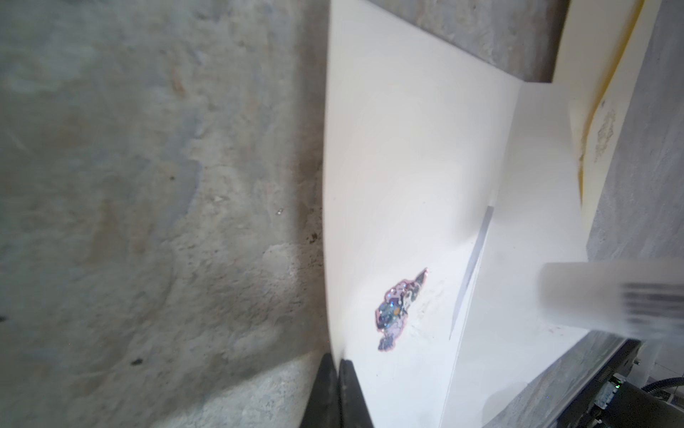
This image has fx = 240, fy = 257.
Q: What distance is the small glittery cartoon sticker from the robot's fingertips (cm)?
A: 3.5 cm
